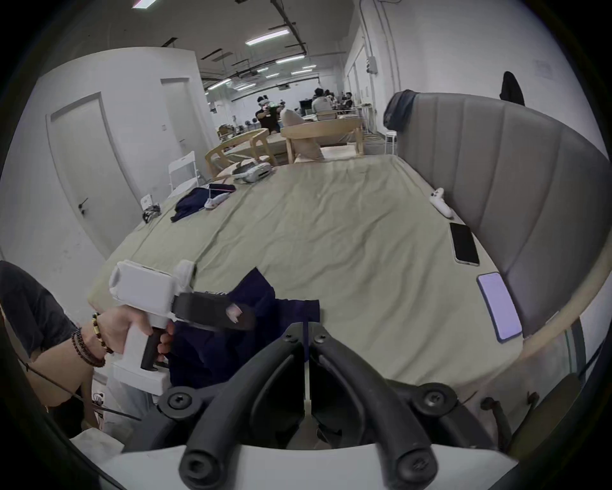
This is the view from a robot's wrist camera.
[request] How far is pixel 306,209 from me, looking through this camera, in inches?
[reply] About 23.8 in.
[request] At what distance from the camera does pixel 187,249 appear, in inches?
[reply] About 22.7 in.
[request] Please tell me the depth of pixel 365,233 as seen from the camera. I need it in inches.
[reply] About 18.2 in.
